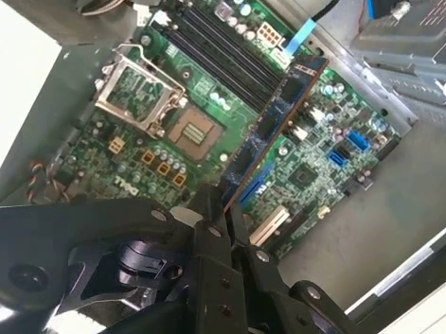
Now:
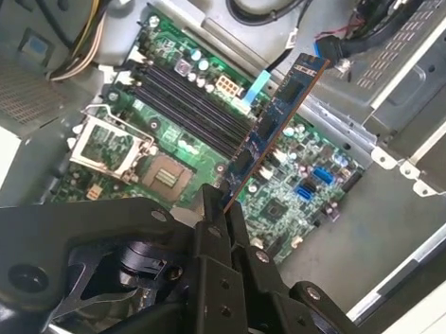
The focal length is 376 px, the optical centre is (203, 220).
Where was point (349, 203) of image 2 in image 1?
[384, 172]
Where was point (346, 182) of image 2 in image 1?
[380, 149]
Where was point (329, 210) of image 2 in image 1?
[361, 178]
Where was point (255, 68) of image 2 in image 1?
[296, 19]
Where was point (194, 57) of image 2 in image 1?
[236, 0]
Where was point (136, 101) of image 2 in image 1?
[170, 47]
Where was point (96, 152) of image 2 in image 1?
[121, 101]
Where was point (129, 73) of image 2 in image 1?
[166, 13]
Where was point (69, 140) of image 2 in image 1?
[97, 81]
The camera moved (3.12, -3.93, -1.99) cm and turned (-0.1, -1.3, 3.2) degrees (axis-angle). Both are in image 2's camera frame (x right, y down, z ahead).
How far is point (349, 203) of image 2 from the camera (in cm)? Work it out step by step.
Same point in image 1: (384, 172)
Lens distortion: small
Corrected for the turn = (384, 172) rotated by (0.1, 1.3, -3.2) degrees = (392, 160)
Shift in x = 392 - 349 = 43 px
Pixels from centre = 392 - 203 = 189 px
Depth = (focal length * move right - pixels from centre * move ahead) / shift = (376 * 3.12 - 189 * (-1.99)) / 43 = (1173.12 - (-376.11)) / 43 = 1549.23 / 43 = 36.0 cm
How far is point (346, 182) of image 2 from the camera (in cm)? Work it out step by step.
Same point in image 1: (380, 149)
Lens distortion: small
Corrected for the turn = (380, 149) rotated by (0.1, 1.3, -3.2) degrees = (386, 137)
Shift in y = 137 - 182 = -45 px
Pixels from centre = 137 - 220 = -83 px
Depth = (focal length * move down - pixels from centre * move ahead) / shift = (376 * (-3.93) - (-83) * (-1.99)) / (-45) = (-1477.68 - 165.17) / (-45) = -1642.85 / (-45) = 36.5 cm
